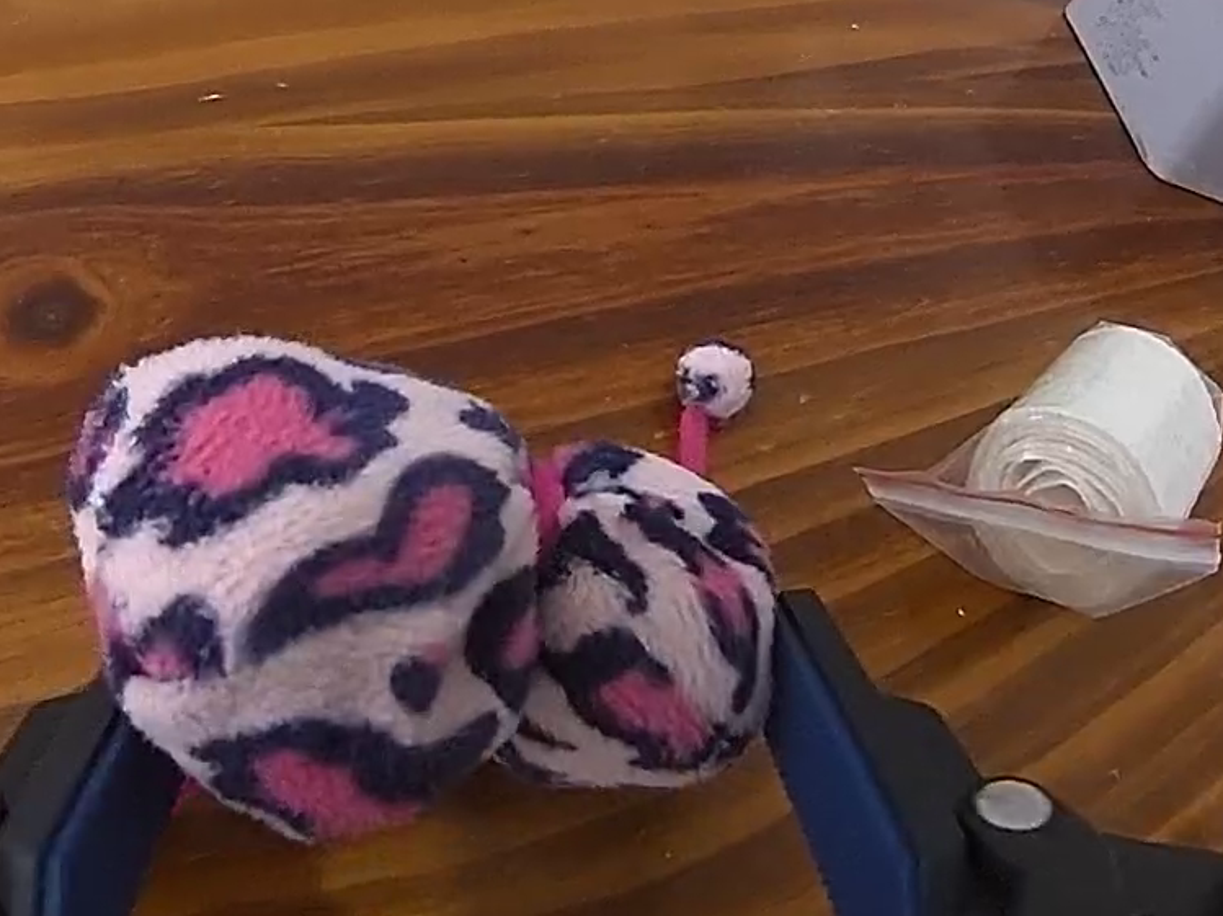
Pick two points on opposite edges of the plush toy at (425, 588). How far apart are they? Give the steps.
Real size ≈ 3.8 cm
Opposite edges: (401, 373), (448, 785)
Size in pixels = √((448 − 401)² + (785 − 373)²) = 415 px
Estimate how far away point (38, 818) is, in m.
0.071
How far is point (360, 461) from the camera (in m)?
0.083
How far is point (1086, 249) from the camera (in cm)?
21.6
